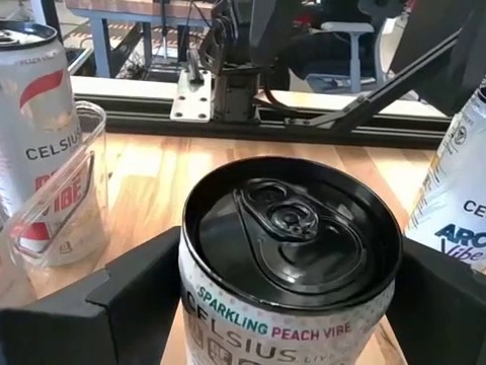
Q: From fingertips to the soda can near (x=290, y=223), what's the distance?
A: I estimate 2.7 cm.
